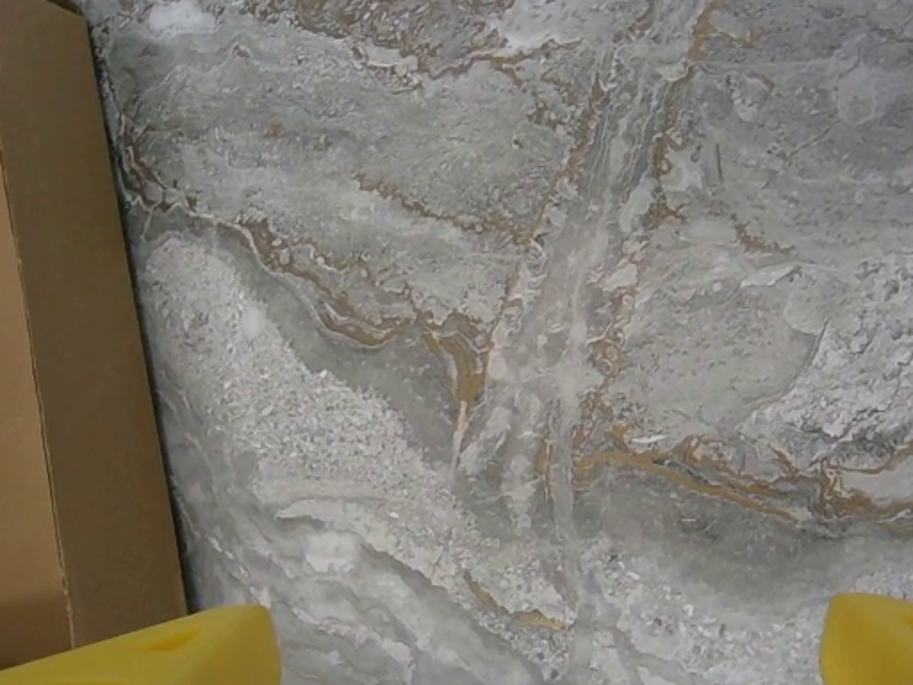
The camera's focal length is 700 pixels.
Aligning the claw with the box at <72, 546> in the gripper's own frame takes 0.162 m to the left and 0.085 m down.
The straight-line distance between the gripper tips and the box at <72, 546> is 0.218 m.
